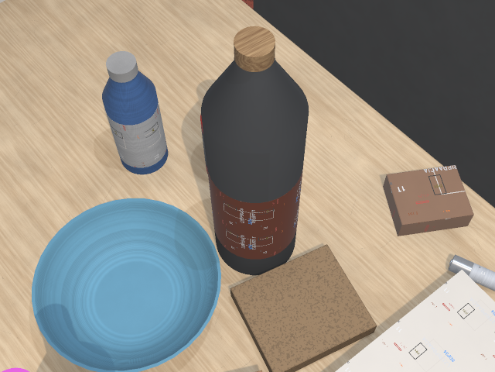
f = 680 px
<question>Report the depth value at the battery at pixel column 473, row 271. Answer in cm.</question>
<answer>The depth is 71.4 cm.</answer>
<question>Between the box at pixel column 427, row 200 and the bottle at pixel column 254, row 155, what's closest to the camera?</question>
<answer>Should be the bottle.</answer>
<question>What's the range from the camera to pixel column 404, row 322 in cm?</question>
<answer>67.5 cm, roughly.</answer>
<question>camera to pixel column 43, row 318 distance pls
Answer in cm.</question>
<answer>It's roughly 66.8 cm from the lens.</answer>
